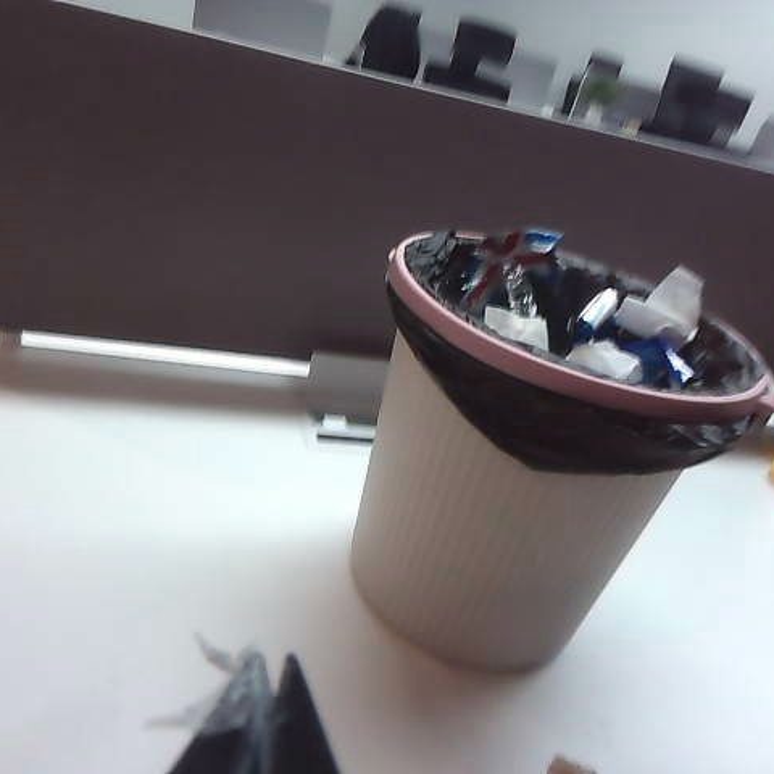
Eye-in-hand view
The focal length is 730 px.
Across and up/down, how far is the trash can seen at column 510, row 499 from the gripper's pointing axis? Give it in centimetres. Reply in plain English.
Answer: Aligning the claw with the trash can seen at column 510, row 499 in the tool frame takes 10.7 centimetres right and 19.8 centimetres down.
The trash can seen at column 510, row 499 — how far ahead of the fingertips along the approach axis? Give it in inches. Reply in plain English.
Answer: The along-axis distance from the fingertips to the trash can seen at column 510, row 499 works out to 11.7 inches.
